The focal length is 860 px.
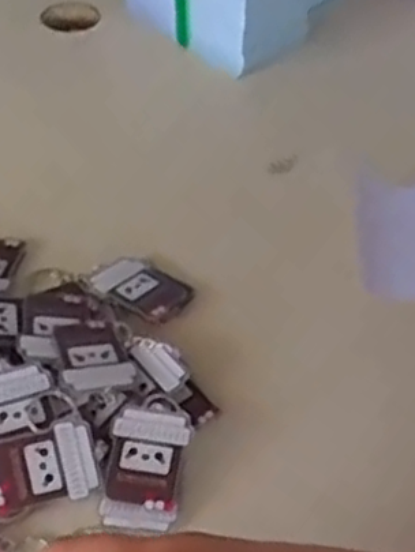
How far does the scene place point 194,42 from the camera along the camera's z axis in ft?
2.418

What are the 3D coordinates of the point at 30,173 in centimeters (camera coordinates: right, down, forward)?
(-17.4, -9.8, 89.0)

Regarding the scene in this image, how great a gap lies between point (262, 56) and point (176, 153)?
0.161m

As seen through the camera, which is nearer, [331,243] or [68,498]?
[68,498]

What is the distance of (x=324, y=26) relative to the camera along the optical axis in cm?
93.3

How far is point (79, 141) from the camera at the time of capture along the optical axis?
86.3 centimetres

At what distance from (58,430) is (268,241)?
0.685 ft

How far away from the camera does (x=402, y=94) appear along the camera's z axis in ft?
3.267

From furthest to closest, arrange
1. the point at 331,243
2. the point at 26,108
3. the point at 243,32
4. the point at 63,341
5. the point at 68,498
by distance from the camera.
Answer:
the point at 26,108 → the point at 243,32 → the point at 331,243 → the point at 63,341 → the point at 68,498

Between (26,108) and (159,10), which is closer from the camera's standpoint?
(159,10)

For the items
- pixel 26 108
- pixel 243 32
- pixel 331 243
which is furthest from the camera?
pixel 26 108

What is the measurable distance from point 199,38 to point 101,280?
28.9 cm

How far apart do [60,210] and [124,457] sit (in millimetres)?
518

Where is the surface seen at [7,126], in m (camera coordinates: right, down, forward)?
(-0.188, -0.139, 0.862)

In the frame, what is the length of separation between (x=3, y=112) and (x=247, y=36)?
27.6cm

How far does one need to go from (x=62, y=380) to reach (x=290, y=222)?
0.191 metres

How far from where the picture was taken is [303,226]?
0.558m

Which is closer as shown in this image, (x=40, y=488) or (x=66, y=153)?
(x=40, y=488)

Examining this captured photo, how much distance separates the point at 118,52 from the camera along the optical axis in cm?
79.2

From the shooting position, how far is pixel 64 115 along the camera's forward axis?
33.35 inches

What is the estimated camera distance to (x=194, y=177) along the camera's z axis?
856mm

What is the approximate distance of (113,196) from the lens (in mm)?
892

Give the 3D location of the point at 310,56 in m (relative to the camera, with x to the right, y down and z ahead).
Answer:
(0.115, -0.237, 0.981)
